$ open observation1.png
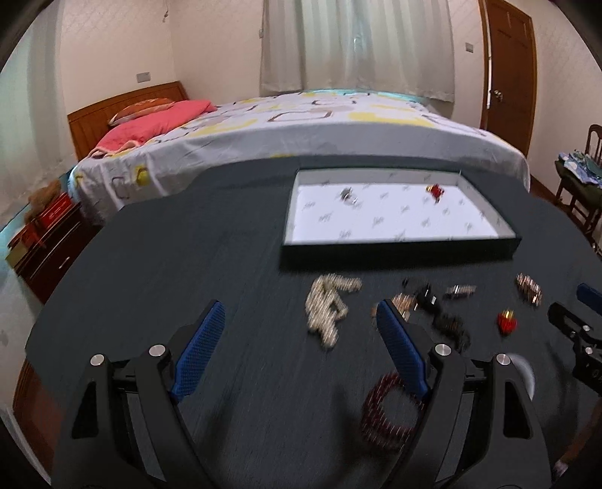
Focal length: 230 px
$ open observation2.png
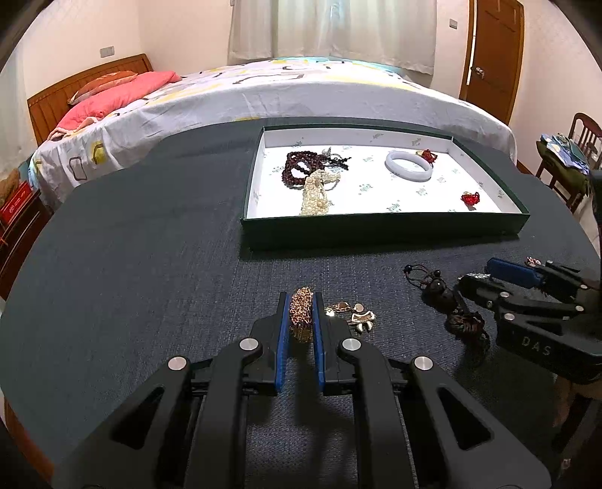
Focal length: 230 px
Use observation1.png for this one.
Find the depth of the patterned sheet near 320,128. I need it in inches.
roughly 22.5 in
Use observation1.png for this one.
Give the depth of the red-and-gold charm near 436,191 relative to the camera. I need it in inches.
roughly 13.9 in
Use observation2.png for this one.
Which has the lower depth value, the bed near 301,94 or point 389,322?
point 389,322
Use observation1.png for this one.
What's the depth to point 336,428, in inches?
roughly 5.0 in
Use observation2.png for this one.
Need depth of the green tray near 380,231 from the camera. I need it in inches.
roughly 7.1 in
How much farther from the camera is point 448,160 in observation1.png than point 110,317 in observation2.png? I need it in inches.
15.3 in
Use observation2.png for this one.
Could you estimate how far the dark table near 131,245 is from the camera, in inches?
roughly 7.8 in
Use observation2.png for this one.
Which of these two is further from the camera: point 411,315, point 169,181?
point 169,181
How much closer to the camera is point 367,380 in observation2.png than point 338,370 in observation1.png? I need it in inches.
4.3 in
